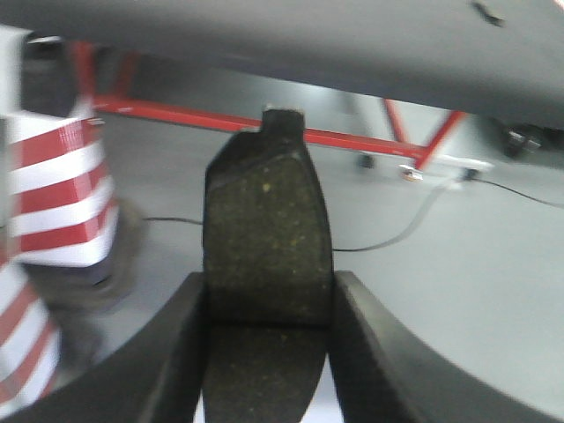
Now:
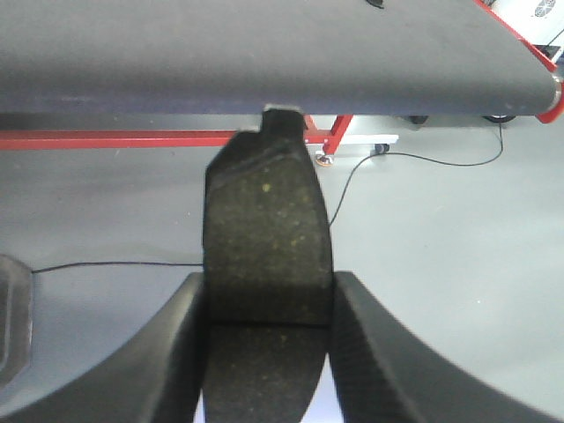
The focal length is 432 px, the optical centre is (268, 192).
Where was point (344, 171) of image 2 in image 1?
[428, 188]
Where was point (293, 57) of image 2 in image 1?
[413, 52]
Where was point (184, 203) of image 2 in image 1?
hidden
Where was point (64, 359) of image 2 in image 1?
[159, 293]
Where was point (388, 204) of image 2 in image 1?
[469, 227]
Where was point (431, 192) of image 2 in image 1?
[516, 225]
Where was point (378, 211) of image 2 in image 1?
[458, 232]
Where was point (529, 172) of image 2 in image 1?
out of view
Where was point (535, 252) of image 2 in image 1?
out of view
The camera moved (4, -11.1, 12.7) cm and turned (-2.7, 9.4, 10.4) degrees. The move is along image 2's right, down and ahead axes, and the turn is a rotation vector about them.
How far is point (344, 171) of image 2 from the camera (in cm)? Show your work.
Match in image 1: (428, 188)
Lens distortion: small
With the camera's turn undone = (428, 188) rotated by (2.7, -9.4, -10.4) degrees = (347, 147)
Shift in y = 147 - 171 = -24 px
Pixels from centre = 147 - 192 = -45 px
Depth = (focal length * move down - pixels from centre * move ahead) / shift = (432 * (-11.1) - (-45) * 12.7) / (-24) = (-4795.2 - (-571.5)) / (-24) = -4223.7 / (-24) = 176.0 cm
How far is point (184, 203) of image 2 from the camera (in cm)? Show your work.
Match in image 1: hidden, so can't triangulate
Depth ~ 150.1 cm
